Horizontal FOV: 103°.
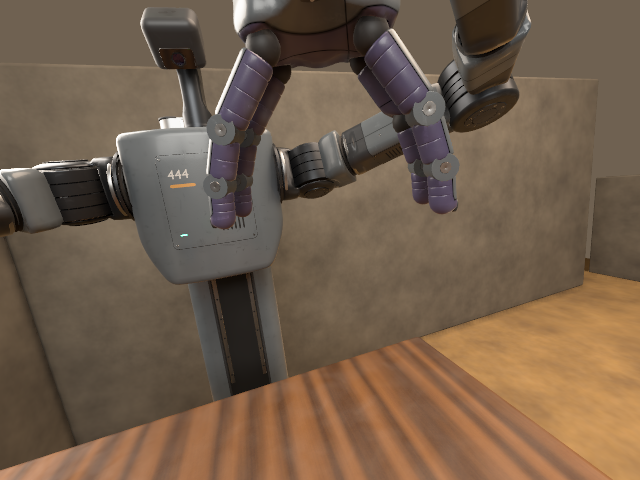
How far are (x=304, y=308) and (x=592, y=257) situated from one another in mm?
3036

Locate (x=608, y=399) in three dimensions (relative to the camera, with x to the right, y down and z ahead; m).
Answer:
(1.361, 0.753, 1.205)

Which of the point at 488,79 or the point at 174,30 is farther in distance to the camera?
the point at 174,30

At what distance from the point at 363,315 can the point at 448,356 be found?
1.931 ft

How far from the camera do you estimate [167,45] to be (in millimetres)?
443

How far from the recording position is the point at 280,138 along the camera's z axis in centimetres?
135.4

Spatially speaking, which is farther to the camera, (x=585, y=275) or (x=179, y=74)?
(x=585, y=275)

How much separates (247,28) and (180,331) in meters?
1.49

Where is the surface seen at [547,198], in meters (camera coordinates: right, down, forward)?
(1.820, -0.332, 2.044)

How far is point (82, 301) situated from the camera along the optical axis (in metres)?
1.18

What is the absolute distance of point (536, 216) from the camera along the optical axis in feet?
6.67

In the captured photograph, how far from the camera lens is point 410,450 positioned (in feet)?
1.04

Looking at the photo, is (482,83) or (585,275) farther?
(585,275)

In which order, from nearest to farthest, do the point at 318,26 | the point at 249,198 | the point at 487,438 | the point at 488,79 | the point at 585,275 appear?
the point at 318,26 → the point at 249,198 → the point at 487,438 → the point at 488,79 → the point at 585,275

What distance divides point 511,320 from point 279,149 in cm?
221.3

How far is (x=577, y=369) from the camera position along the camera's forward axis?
1.40 metres

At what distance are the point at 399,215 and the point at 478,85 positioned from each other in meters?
1.29

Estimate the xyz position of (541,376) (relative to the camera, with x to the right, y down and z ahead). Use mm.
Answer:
(1199, 739, 1383)

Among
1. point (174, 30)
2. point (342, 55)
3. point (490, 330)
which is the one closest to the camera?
point (342, 55)

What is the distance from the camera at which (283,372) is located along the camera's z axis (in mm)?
824

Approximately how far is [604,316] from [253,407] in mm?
2616

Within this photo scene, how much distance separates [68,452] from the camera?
0.37 meters

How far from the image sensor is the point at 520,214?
197.6 cm
